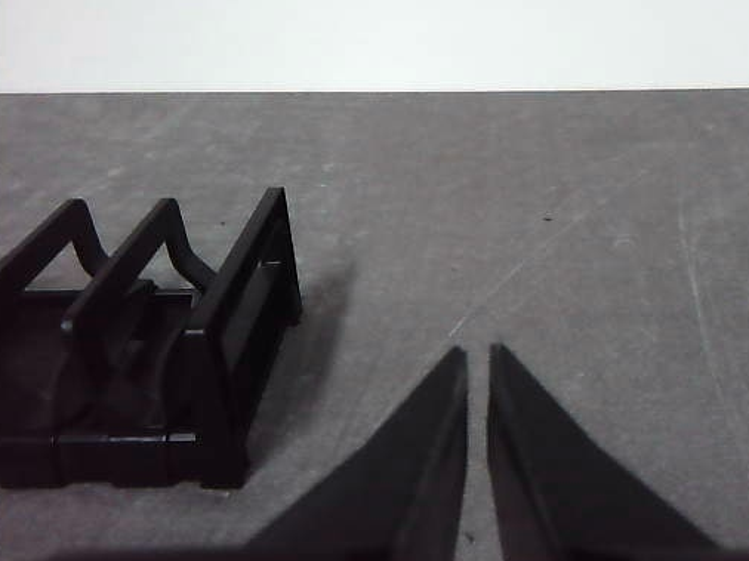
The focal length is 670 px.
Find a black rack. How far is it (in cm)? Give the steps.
Position in the image: (126, 381)
Edge pixels: (145, 216), (145, 484)
Apparent size = 484 − 216 = 268 px
True size ≈ 11.6 cm
Distance from the camera = focal length × true size / apparent size = 670 × 11.6 / 268 = 29.0 cm
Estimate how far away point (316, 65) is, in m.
0.715
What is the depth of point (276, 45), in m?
0.705
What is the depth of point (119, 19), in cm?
69.0
